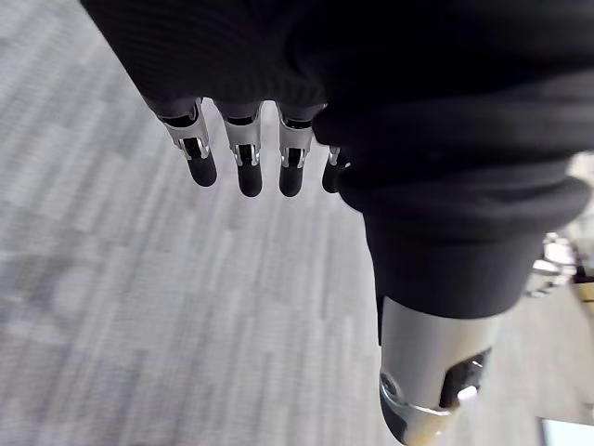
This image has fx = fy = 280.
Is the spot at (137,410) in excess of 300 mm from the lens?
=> yes
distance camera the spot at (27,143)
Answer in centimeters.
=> 46.0 cm
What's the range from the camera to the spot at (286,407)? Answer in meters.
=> 0.685 m
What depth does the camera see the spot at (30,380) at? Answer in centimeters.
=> 40.9 cm
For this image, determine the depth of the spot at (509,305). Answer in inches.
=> 2.7 in
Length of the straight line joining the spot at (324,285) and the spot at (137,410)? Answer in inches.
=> 20.9 in
